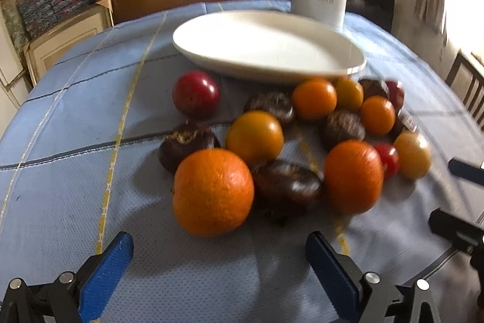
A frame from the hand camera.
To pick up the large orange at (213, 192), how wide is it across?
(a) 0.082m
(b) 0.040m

(b) 0.040m

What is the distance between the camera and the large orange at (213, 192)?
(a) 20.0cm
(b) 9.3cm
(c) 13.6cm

(b) 9.3cm

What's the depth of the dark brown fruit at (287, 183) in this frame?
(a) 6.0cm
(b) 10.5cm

(b) 10.5cm

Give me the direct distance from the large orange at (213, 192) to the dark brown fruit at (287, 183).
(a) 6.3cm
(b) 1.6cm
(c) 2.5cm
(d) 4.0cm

(d) 4.0cm

